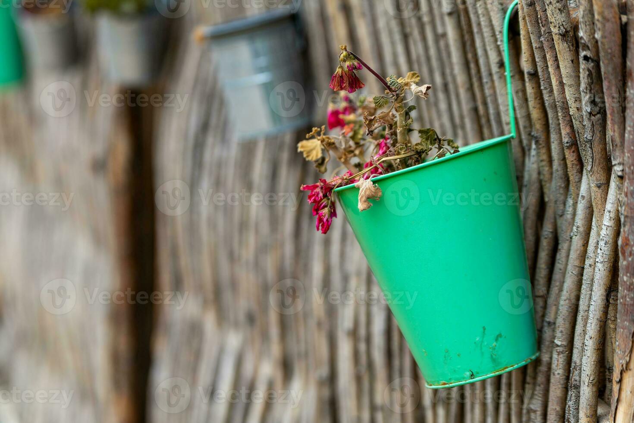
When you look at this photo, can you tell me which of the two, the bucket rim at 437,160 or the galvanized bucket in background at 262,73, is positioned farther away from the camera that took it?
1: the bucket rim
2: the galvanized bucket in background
2
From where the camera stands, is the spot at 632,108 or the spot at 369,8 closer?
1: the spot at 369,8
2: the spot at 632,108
2
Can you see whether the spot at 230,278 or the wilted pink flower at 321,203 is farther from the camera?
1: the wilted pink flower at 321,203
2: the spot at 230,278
2
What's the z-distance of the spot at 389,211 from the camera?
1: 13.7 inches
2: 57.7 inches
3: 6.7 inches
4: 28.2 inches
4
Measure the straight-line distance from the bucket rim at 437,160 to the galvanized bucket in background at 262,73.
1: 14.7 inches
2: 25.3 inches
1
